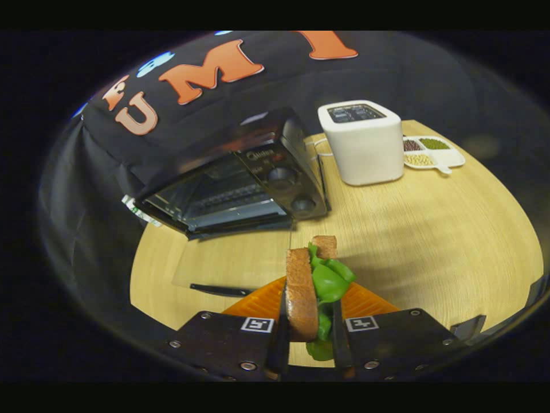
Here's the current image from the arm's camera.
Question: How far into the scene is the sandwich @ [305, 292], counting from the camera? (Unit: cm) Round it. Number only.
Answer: 10

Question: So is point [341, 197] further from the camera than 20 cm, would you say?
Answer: yes

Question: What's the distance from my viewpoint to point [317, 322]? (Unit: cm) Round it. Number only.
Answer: 8

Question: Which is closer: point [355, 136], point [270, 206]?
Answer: point [355, 136]

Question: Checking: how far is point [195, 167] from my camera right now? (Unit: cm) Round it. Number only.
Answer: 23

